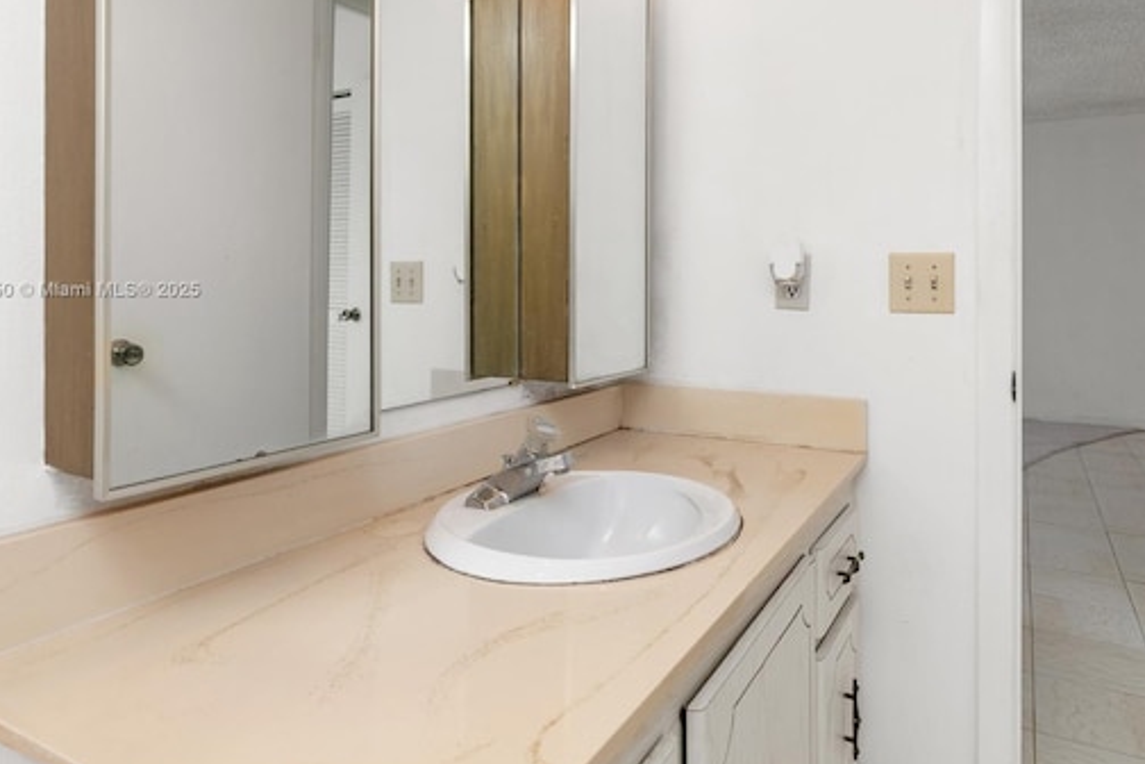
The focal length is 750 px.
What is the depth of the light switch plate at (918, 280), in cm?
151.9
